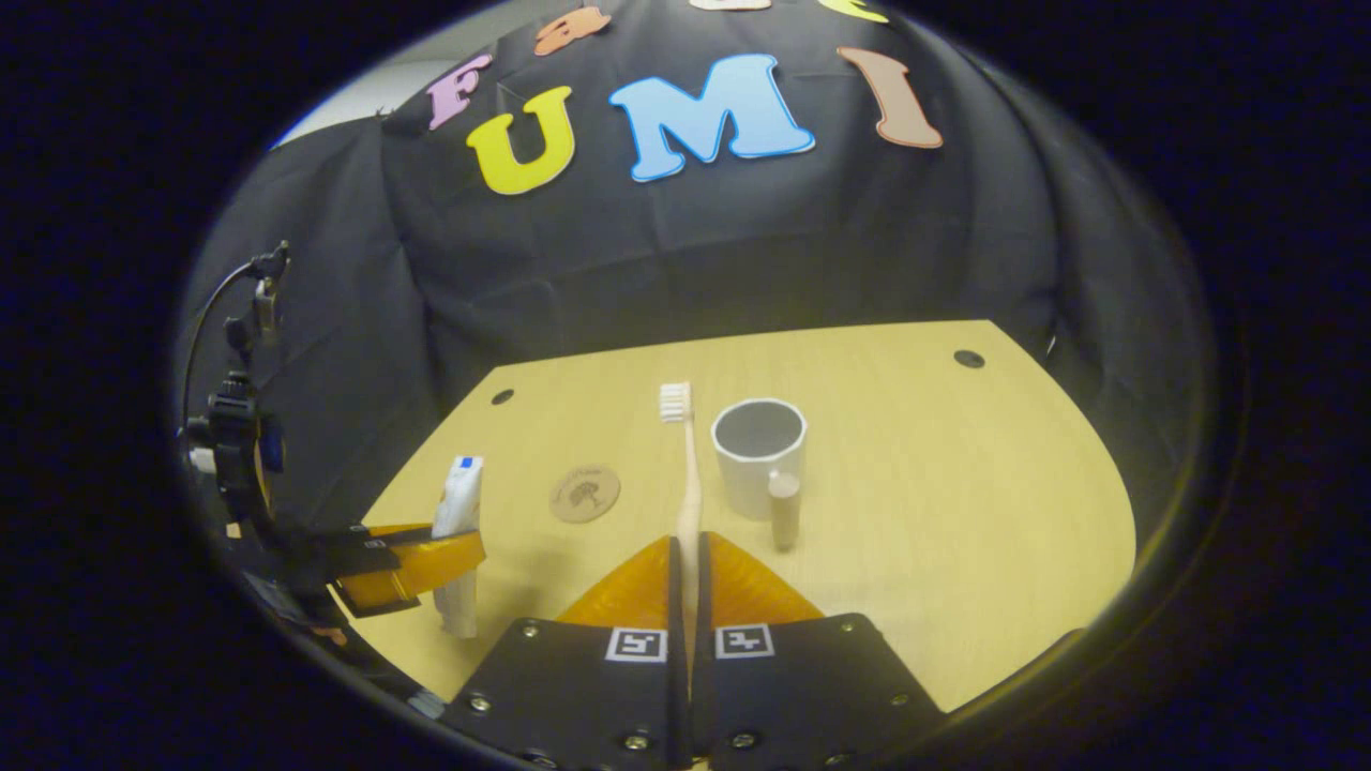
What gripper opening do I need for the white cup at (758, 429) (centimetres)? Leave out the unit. 6.5
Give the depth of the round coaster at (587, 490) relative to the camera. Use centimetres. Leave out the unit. 37.0
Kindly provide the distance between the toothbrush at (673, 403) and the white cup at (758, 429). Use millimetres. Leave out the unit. 149
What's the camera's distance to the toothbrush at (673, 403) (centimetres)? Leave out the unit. 19.0
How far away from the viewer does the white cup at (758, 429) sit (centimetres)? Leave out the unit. 31.5
